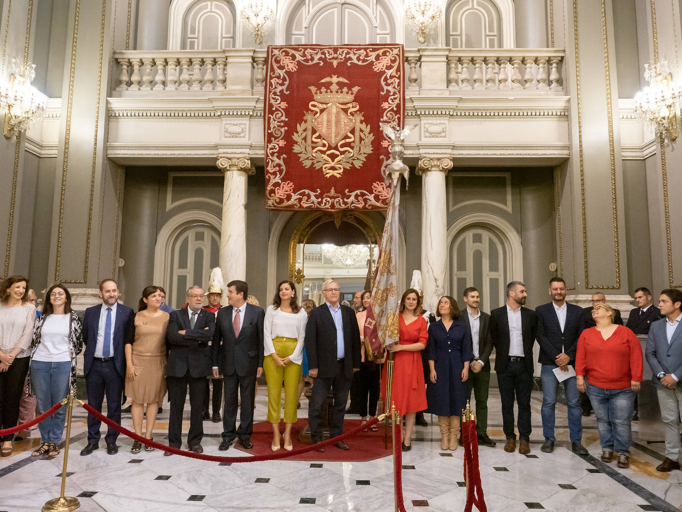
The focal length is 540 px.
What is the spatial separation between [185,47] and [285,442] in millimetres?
8110

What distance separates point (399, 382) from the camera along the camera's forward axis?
4754mm

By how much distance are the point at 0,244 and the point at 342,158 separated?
16.1ft

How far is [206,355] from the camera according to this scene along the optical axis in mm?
4660

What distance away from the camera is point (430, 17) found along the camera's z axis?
8938 mm

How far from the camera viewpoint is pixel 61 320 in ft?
14.8

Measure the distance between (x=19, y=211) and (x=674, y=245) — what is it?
922 centimetres

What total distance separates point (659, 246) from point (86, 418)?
7.94m

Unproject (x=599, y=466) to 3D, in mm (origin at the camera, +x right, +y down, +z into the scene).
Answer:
(2075, 1691, 4328)

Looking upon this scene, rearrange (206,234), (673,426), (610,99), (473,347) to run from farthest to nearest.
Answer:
(206,234), (610,99), (473,347), (673,426)

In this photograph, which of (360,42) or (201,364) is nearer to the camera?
(201,364)

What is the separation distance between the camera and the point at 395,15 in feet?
32.6

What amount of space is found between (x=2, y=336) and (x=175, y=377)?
143 centimetres

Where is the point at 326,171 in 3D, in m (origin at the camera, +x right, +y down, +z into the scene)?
(-0.21, -1.27, 8.12)

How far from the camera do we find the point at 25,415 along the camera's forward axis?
490cm

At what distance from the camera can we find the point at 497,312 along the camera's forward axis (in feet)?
16.4

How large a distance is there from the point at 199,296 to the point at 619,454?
389 cm

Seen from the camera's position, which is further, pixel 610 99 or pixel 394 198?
pixel 610 99

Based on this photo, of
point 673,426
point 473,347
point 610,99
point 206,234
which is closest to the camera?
point 673,426

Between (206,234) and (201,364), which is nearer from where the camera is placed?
(201,364)

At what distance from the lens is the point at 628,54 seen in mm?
8281

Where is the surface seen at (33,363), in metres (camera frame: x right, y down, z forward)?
(-2.54, 0.89, 4.45)

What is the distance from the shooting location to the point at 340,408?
480 cm
